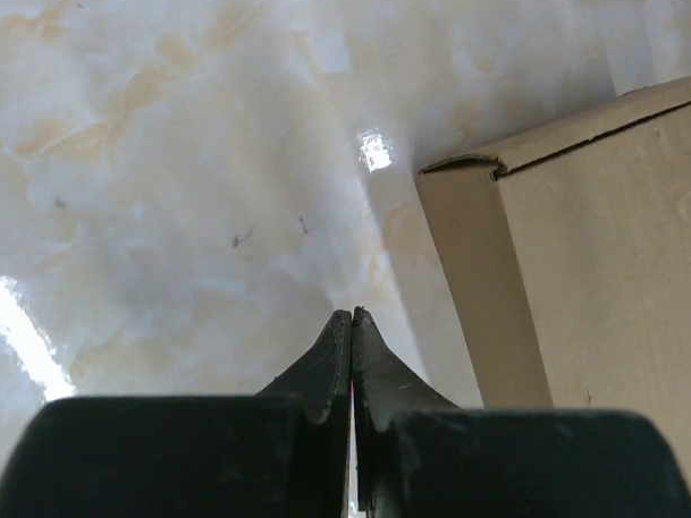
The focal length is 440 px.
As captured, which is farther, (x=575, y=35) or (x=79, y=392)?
(x=575, y=35)

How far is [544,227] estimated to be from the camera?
0.123m

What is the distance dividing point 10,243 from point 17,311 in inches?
0.84

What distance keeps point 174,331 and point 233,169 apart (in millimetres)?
58

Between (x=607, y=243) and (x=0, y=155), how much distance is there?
18.1 cm

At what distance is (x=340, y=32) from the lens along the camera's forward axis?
0.498 ft

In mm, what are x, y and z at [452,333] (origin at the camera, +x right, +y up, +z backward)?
(43, -30, -179)

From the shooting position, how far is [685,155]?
13.3 centimetres

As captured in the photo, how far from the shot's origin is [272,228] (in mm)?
154

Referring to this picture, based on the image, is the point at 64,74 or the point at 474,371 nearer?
the point at 64,74

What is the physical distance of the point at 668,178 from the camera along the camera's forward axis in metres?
0.132

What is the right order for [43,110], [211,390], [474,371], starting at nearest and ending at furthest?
1. [43,110]
2. [211,390]
3. [474,371]

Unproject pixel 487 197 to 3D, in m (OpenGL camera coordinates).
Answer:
(0.040, 0.017, -0.125)

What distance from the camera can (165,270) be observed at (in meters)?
0.147

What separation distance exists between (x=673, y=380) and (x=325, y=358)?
12.4 centimetres

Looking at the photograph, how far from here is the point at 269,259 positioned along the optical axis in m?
0.155

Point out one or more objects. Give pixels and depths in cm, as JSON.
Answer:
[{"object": "box", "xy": [599, 277], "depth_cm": 13.1}]

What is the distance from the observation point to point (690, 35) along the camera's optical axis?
0.191m
